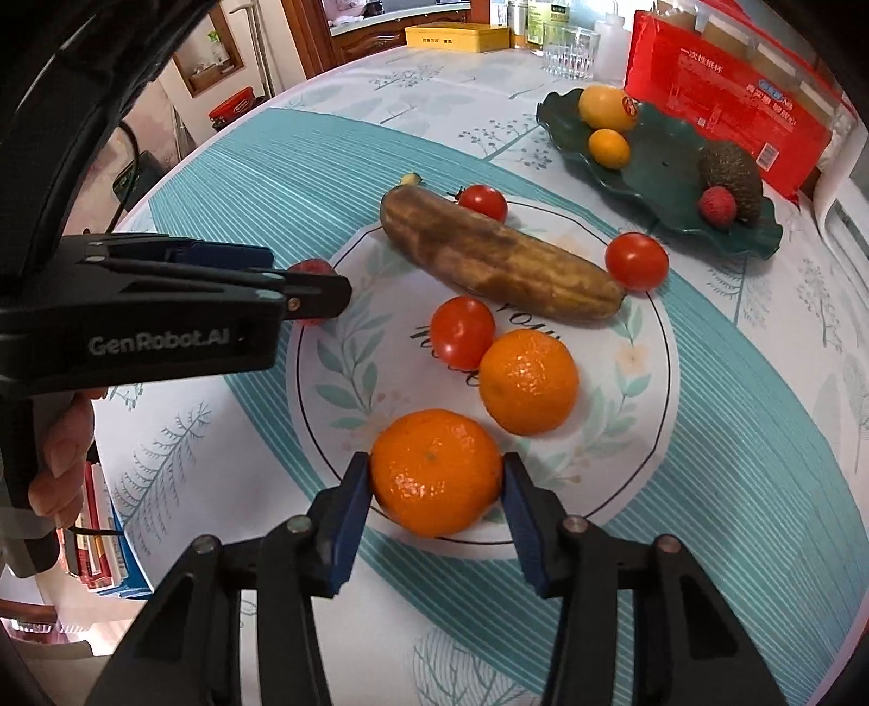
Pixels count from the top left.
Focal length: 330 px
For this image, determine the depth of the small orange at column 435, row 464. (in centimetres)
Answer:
10.3 centimetres.
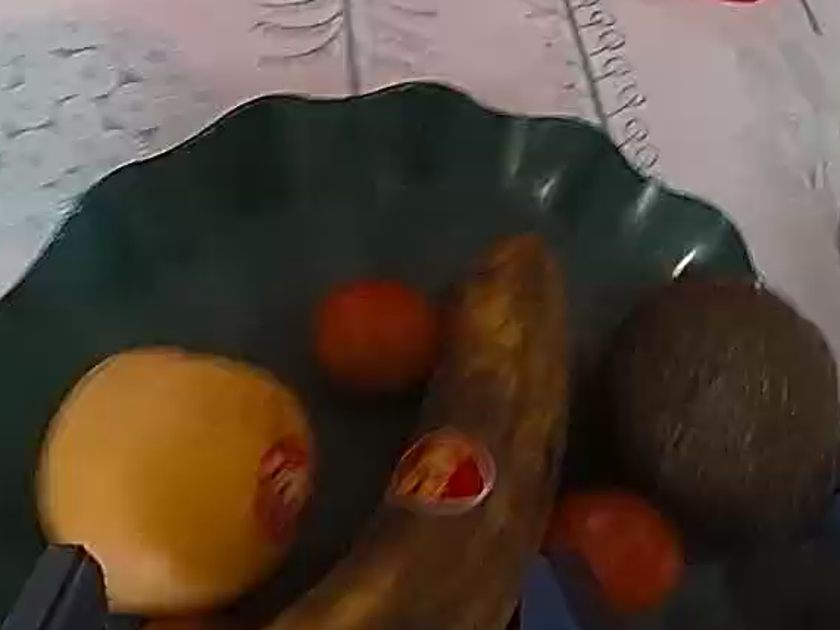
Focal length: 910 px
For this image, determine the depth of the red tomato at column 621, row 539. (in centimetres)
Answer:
18.7 centimetres.
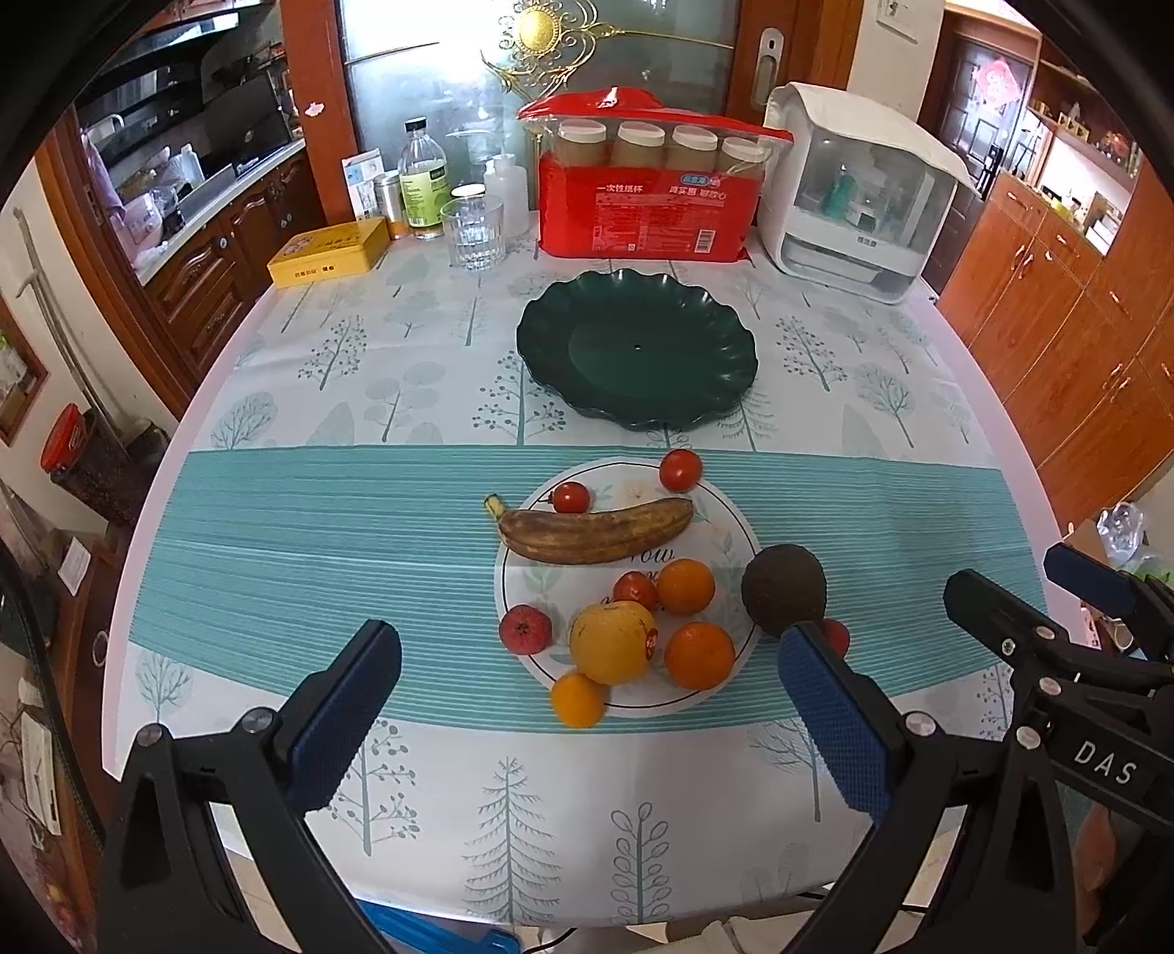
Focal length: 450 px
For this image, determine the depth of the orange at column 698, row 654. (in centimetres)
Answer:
26.3 centimetres.
